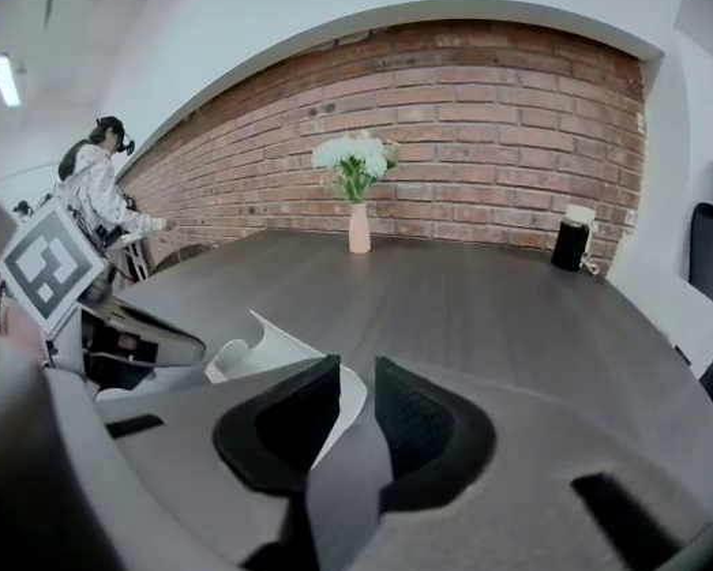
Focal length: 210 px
estimated depth of the surface at (457,335) (cm) = 26
the case at (266,350) depth from viewpoint (cm) = 25
the surface at (270,199) observed depth (cm) = 80
